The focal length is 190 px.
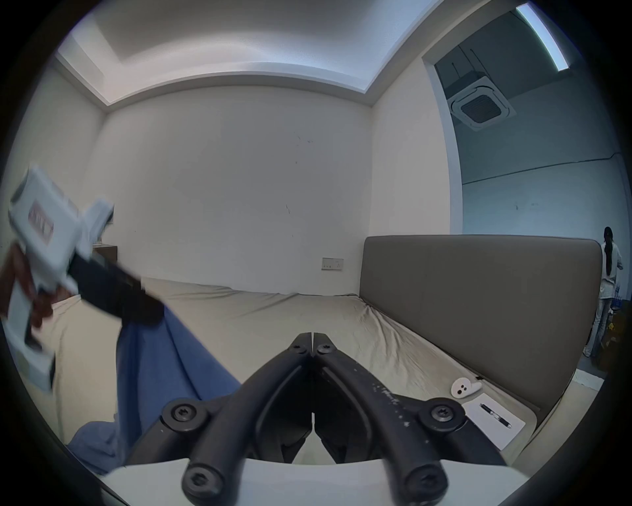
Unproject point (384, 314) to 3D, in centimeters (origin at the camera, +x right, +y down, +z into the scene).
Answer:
(43.5, 38.6, 109.2)

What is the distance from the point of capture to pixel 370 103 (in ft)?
4.702

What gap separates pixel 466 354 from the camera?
48.0 cm

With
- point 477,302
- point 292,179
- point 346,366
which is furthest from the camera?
point 292,179

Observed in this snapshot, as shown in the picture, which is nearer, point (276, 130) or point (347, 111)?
point (276, 130)

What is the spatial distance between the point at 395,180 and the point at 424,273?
72.1 centimetres

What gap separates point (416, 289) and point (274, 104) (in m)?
1.792

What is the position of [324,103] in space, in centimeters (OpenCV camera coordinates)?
(7.3, -139.5, 137.9)

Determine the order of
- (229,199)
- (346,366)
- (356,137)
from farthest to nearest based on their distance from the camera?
(356,137), (229,199), (346,366)

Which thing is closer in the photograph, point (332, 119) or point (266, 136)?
point (266, 136)

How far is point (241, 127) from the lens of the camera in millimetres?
1249

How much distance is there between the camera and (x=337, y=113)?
4.633 feet

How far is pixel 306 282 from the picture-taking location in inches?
57.27

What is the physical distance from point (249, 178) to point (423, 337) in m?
1.521

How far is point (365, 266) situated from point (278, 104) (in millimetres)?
1597

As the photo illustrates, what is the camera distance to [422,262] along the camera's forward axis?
819 millimetres

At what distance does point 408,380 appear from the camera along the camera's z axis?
0.468m

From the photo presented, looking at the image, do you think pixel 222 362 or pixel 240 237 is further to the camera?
pixel 240 237

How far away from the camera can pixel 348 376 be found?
64mm

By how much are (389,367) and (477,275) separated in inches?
18.10

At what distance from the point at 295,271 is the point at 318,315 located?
0.481 m

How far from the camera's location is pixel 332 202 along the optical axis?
4.771 ft

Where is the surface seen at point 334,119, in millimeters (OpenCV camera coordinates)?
(166, -1213, 1410)
